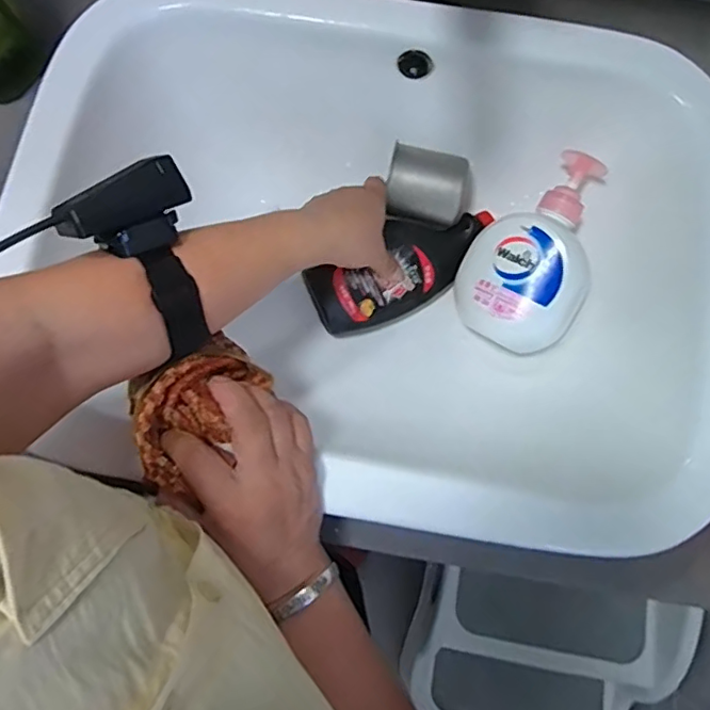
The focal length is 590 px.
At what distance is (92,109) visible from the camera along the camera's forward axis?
0.462 meters

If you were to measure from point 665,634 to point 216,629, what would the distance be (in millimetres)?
866

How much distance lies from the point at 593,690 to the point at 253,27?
113.5 centimetres

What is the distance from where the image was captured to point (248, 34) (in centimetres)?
47.0

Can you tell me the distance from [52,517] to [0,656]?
0.048m

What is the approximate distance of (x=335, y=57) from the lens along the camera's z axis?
19.08 inches

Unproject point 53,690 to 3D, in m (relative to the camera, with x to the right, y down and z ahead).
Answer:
(-0.089, 0.097, 0.194)

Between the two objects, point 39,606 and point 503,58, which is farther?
point 503,58

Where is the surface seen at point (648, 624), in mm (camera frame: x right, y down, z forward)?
(433, 384, 928)

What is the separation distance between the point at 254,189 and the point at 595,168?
30.9 centimetres

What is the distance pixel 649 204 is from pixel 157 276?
39.7 cm

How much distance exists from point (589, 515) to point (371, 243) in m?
0.250

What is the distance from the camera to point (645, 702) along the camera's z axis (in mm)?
1004

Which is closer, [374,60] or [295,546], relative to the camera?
[295,546]

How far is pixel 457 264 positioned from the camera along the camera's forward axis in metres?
0.523

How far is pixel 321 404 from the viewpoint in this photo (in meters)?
0.499

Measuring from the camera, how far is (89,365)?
0.319m

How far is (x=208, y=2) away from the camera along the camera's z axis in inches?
18.00

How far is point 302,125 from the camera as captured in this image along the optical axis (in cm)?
52.7

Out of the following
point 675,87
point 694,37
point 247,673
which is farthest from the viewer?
point 694,37

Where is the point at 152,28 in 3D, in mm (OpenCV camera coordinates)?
(-165, -269, 456)

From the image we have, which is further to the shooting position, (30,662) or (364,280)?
(364,280)

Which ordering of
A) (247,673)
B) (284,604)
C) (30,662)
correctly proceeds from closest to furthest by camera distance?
1. (30,662)
2. (247,673)
3. (284,604)
